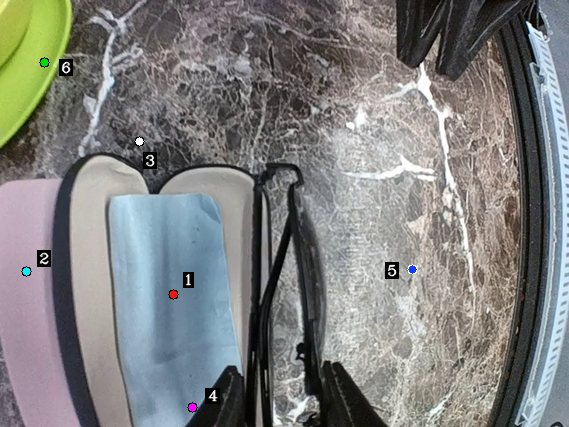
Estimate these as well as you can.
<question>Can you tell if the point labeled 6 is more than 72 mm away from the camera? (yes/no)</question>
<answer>Yes.</answer>
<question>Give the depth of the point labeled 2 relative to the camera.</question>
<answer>113 mm.</answer>
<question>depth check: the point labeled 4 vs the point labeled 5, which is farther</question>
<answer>The point labeled 5.</answer>
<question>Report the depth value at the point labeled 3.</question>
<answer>157 mm.</answer>
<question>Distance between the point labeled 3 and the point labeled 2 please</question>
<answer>94 mm.</answer>
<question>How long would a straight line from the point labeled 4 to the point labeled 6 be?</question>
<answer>223 mm.</answer>
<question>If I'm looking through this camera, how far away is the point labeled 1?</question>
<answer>145 mm.</answer>
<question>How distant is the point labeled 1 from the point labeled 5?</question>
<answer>148 mm.</answer>
